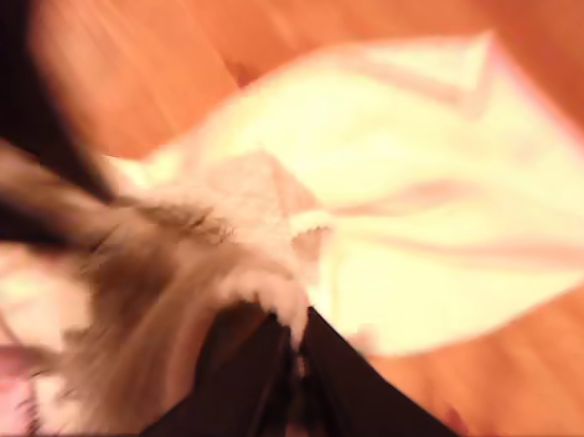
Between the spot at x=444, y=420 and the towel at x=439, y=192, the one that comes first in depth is the spot at x=444, y=420.
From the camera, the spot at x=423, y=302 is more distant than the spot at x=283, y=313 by 22.4 cm.
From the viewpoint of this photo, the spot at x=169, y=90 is 37.2 cm away.
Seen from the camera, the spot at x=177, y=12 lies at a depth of 39.4 cm.
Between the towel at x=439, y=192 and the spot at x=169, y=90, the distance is 19.2 cm.
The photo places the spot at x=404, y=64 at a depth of 40.0 cm.
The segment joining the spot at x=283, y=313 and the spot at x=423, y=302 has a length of 24.1 cm.
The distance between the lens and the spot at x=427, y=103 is 39.3 cm.
